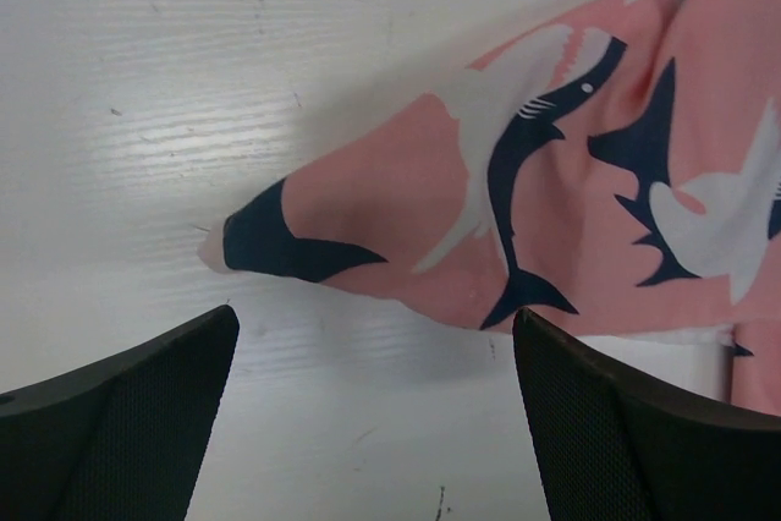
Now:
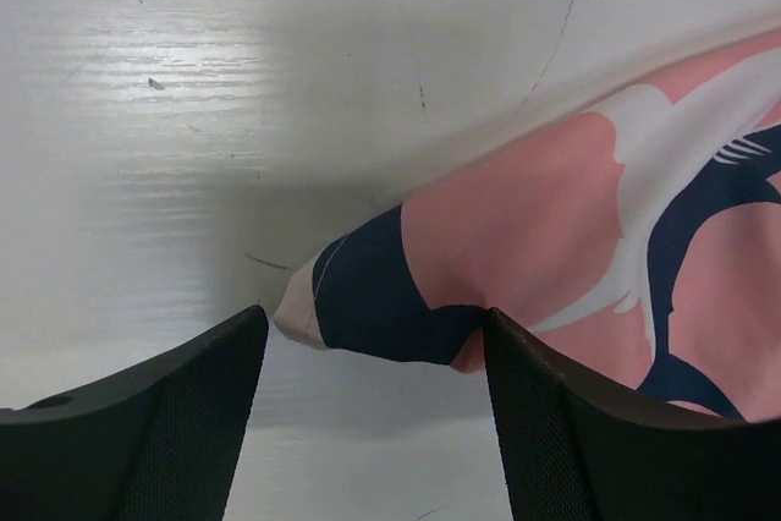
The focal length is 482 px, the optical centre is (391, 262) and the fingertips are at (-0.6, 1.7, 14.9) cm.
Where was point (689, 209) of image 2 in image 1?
[510, 155]
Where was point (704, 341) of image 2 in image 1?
[539, 254]
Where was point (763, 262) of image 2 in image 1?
[563, 186]
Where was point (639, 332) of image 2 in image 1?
[493, 252]
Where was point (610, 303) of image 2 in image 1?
[469, 232]
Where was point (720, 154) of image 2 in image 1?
[522, 111]
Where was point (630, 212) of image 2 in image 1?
[470, 159]
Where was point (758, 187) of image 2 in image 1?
[549, 130]
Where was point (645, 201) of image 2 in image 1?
[478, 151]
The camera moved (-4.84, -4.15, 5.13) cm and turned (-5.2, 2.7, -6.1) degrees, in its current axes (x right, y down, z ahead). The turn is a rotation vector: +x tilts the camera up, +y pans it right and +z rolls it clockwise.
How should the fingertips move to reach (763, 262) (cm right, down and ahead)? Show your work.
Match in image 1: (563, 186)
Lens distortion: small
Without the rotation = (563, 186) rotated by (5.2, -2.7, 6.1) degrees = (550, 160)
Parallax in x = 550 − 763 = -213 px
Pixels from centre = 550 − 391 = 159 px
Depth = (focal length × move right − pixels from centre × move ahead) / parallax = (482 × (-4.84) − 159 × 5.13) / (-213) = (-2332.88 − 815.67) / (-213) = -3148.55 / (-213) = 14.8 cm
Right of the camera ≈ 11.6 cm
Down from the camera ≈ 0.0 cm
Offset = (right, down, depth) − fingertips = (11.6, 0.0, 14.8) − (-0.6, 1.7, 14.9) = (12.2, -1.7, -0.1) cm
Between the fingers? no
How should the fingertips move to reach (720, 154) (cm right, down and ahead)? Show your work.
Match in image 1: (522, 111)
Lens distortion: small
Without the rotation = (522, 111) rotated by (5.2, -2.7, 6.1) degrees = (520, 78)
Parallax in x = 520 − 720 = -200 px
Pixels from centre = 520 − 391 = 129 px
Depth = (focal length × move right − pixels from centre × move ahead) / parallax = (482 × (-4.84) − 129 × 5.13) / (-200) = (-2332.88 − 661.77) / (-200) = -2994.65 / (-200) = 15.0 cm
Right of the camera = (x − centre x) × depth / focal length = (720 − 391) × 15.0 / 482 = 10.2 cm
Down from the camera = (y − centre y) × depth / focal length = (154 − 262) × 15.0 / 482 = -3.4 cm
Offset = (right, down, depth) − fingertips = (10.2, -3.4, 15.0) − (-0.6, 1.7, 14.9) = (10.8, -5.1, 0.1) cm
Between the fingers? no
